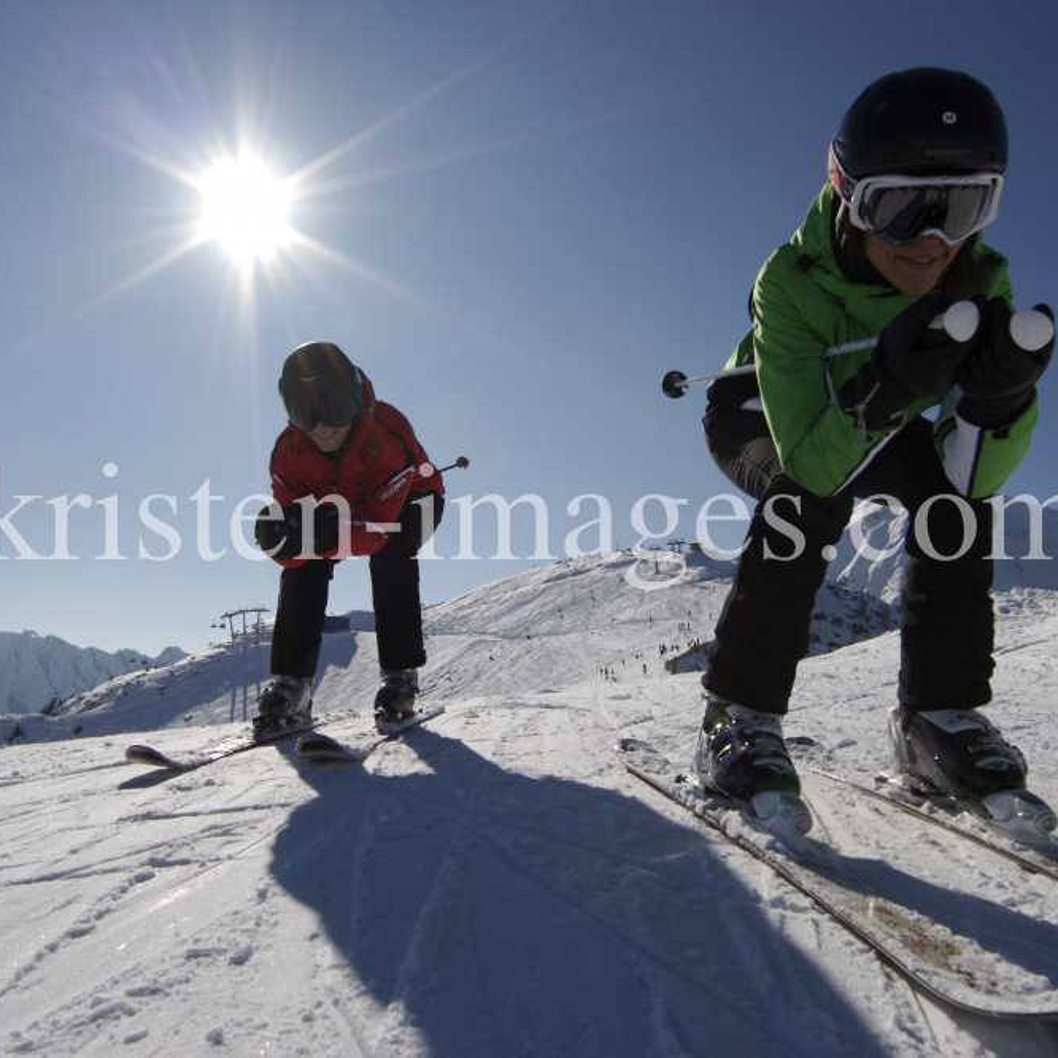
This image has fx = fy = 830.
the spot at pixel (965,572) or the black ski glove seen at (904,366) nearer to camera the black ski glove seen at (904,366)
How much distance separates the camera from the black ski helmet seen at (920,129) (cm)? 116.8cm
Give me the range from the camera to the ski boot seen at (966,771). Give it in cm. 114.1cm
How far does the camera sit from the spot at pixel (760,677) (cm)? 124.5cm
What is the distance between the camera and the spot at pixel (915,205) (cm)? 119.8cm
How far is the black ski glove seen at (904,366) away from the spot at pixel (915,205) (cm)? 32.6cm
